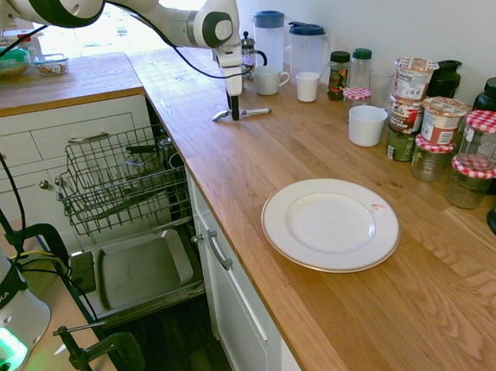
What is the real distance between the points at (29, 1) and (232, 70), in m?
0.496
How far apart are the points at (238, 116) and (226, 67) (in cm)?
16.5
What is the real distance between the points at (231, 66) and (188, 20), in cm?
15.5
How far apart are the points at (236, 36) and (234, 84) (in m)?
0.130
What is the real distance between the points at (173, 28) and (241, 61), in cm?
18.5
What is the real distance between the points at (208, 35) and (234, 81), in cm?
14.0
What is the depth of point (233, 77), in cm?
89.7
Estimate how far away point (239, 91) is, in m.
0.917
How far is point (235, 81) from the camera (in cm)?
90.2
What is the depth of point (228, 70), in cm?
89.2
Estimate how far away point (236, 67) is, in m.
0.898
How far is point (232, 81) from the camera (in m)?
0.900
